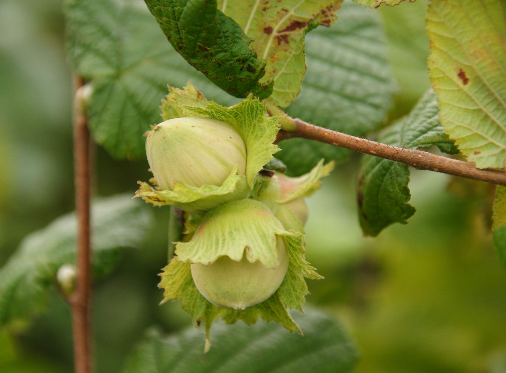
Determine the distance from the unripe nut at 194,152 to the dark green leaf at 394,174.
3.9 centimetres.
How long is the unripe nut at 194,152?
1.6 centimetres.
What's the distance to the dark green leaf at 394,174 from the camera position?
13.5 centimetres.
